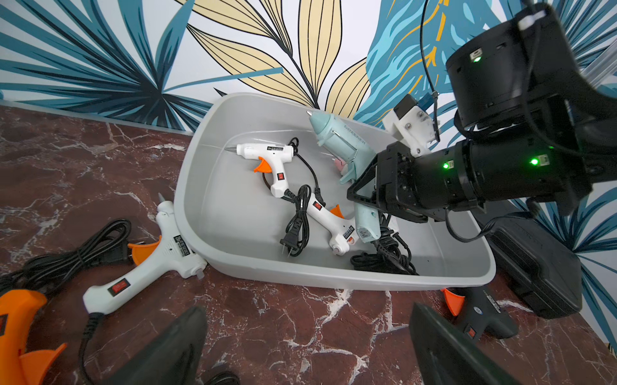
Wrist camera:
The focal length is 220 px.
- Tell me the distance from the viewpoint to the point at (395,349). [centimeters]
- ~29.1 centimeters
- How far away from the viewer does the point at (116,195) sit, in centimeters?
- ~30.0 centimeters
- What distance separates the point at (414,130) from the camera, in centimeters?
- ~27.5 centimeters
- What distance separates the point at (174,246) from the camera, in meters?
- ~0.261 meters
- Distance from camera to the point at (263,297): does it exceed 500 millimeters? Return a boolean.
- False
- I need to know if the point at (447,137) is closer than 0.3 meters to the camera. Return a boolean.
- False
